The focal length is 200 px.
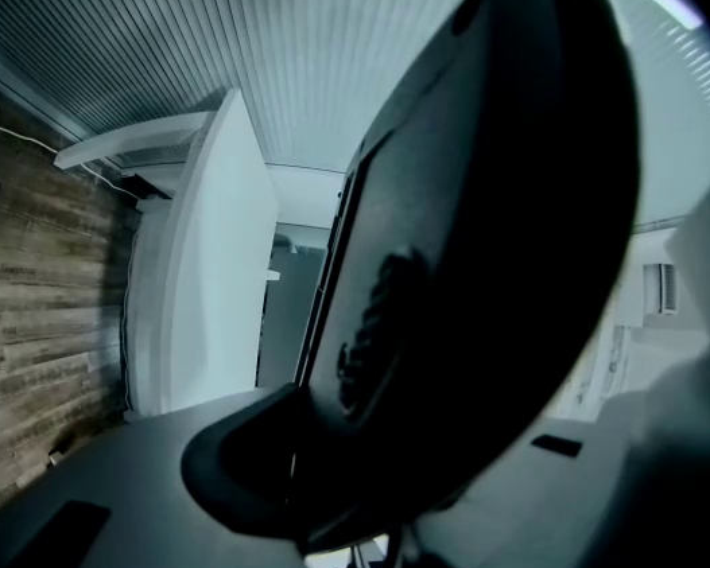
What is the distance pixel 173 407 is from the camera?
0.778 feet

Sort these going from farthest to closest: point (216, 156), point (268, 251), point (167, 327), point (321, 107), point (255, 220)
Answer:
point (268, 251) → point (255, 220) → point (321, 107) → point (216, 156) → point (167, 327)

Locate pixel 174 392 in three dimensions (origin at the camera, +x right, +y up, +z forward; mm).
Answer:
(-306, -191, 245)

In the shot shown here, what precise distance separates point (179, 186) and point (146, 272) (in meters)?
0.915

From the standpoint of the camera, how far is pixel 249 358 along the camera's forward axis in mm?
713

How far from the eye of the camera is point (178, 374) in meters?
0.262

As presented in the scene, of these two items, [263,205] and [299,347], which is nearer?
[263,205]

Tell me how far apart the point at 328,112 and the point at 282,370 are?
955 mm

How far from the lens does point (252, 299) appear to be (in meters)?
0.682

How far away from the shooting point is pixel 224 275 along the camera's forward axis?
432 mm

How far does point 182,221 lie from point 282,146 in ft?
1.492

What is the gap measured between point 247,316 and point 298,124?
0.634 m

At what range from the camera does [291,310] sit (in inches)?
33.34

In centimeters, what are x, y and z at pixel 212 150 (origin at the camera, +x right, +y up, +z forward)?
(-25.1, 24.7, 27.4)

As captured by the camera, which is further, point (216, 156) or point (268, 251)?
point (268, 251)

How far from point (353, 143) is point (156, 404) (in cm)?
78.9

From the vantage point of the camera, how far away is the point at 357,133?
50.3 cm

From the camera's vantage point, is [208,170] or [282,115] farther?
[282,115]

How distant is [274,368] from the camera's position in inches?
32.17

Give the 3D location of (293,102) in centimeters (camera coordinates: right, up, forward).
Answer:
(-14.1, 45.7, 39.4)

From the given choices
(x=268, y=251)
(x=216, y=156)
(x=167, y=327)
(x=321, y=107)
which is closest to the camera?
(x=167, y=327)

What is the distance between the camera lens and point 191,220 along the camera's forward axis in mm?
268

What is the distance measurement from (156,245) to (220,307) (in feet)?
2.708
